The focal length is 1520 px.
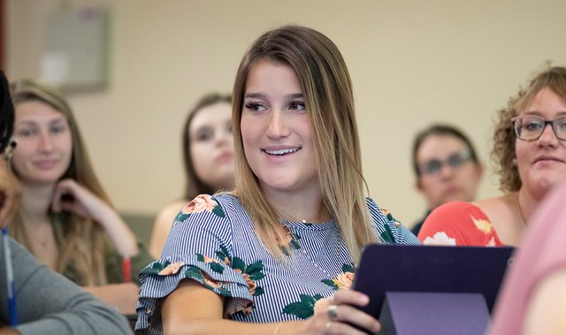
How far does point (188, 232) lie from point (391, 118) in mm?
4931

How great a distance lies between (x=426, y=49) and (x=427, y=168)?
0.60 m

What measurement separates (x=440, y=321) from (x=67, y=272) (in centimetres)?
321

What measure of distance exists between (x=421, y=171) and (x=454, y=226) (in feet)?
11.0

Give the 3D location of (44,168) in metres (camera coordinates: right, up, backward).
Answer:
(-0.90, 0.00, -5.76)

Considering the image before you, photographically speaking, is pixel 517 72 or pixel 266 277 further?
pixel 517 72

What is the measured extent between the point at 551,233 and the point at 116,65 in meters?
9.38

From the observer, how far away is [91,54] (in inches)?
424

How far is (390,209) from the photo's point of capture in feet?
26.6

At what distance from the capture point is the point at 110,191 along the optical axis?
10900 mm

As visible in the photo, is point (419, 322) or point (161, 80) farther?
point (161, 80)

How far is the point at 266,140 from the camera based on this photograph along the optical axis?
133 inches

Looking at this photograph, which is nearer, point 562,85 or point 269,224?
point 269,224

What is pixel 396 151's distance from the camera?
7.97 meters

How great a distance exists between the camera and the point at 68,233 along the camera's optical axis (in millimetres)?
5750

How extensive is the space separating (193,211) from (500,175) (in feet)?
6.09

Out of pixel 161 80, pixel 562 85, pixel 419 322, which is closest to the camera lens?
pixel 419 322

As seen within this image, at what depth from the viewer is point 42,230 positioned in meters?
5.68

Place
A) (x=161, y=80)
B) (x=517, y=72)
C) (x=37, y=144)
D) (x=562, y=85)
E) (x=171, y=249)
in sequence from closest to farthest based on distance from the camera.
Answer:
(x=171, y=249) → (x=562, y=85) → (x=37, y=144) → (x=517, y=72) → (x=161, y=80)

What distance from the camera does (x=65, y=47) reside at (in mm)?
11062

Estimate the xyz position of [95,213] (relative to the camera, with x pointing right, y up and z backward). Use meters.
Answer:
(-0.73, -0.18, -5.90)

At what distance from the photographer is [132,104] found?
1043cm

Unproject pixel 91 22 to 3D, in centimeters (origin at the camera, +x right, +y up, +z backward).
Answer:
(-136, 103, -1079)
